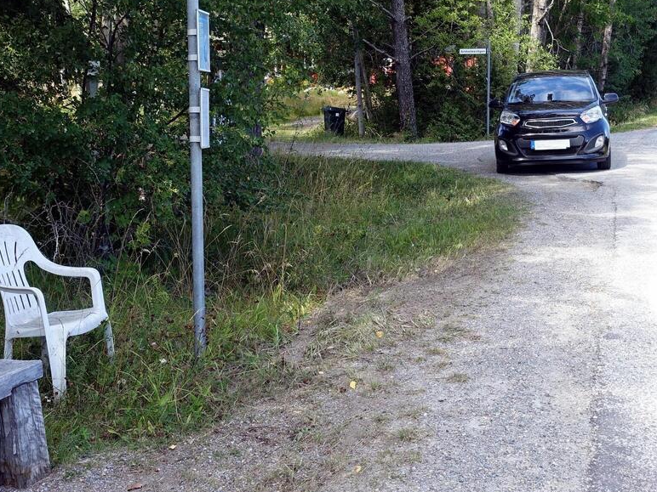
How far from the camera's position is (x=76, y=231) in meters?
7.48

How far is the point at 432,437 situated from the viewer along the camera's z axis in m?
4.35

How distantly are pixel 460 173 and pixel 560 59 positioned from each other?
16844 millimetres

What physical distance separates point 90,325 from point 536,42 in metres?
21.1

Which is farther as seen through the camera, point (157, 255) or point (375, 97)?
point (375, 97)

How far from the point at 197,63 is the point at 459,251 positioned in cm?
399

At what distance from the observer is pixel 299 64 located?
8078 mm

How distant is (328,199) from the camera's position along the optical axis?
36.8ft

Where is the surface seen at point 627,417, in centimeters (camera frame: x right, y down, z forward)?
(147, 84, 448)

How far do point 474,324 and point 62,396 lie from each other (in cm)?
274

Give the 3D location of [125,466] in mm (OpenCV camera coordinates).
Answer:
(-978, 1057, 4387)

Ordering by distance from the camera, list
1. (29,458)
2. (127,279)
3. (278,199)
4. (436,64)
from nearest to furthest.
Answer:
(29,458), (127,279), (278,199), (436,64)

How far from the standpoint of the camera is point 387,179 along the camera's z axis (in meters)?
13.7

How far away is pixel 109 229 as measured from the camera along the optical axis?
25.0 feet

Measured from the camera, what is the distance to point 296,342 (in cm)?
600

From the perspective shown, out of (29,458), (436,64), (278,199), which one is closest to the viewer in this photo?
(29,458)

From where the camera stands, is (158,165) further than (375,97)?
No

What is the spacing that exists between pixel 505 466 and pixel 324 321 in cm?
260

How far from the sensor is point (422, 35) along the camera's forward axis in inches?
989

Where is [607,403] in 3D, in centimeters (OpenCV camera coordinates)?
(143, 80, 466)

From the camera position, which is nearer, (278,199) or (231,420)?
(231,420)

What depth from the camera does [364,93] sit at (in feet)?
86.2

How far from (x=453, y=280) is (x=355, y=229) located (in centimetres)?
232
